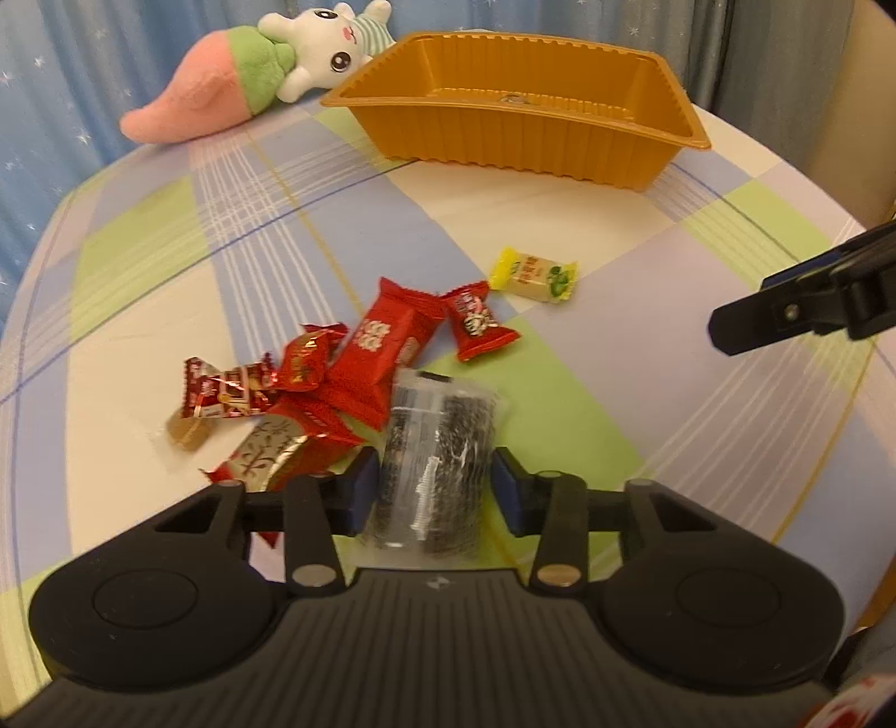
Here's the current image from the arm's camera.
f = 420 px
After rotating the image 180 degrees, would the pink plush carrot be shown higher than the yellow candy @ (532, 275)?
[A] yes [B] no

B

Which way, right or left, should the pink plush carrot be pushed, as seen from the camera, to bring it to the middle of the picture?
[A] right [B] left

A

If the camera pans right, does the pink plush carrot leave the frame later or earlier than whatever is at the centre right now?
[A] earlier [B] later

A

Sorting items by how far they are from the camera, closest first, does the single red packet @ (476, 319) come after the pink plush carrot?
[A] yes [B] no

B

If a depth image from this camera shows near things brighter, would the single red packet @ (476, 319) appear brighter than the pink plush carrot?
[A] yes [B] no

A

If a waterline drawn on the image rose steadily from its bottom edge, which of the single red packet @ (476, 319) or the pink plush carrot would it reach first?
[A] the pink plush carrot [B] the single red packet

B

